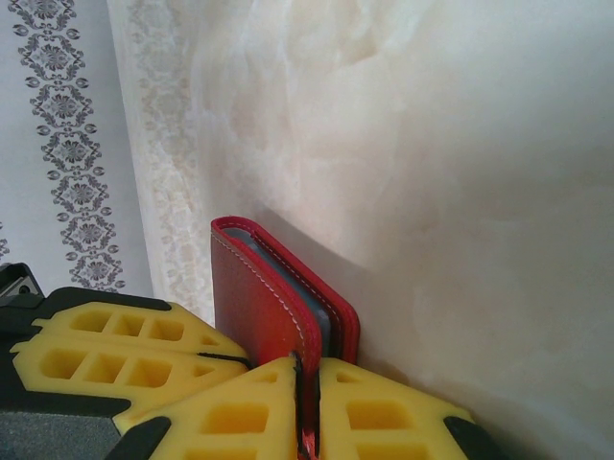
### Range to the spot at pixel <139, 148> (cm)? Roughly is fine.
41 cm

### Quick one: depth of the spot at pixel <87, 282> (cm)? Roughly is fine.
57 cm

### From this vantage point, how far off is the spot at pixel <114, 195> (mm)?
558 mm

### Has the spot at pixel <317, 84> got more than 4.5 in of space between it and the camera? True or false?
false

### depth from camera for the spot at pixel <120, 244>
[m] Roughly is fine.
0.58 m

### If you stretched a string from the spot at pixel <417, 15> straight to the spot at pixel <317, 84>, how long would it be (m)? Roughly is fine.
0.03 m

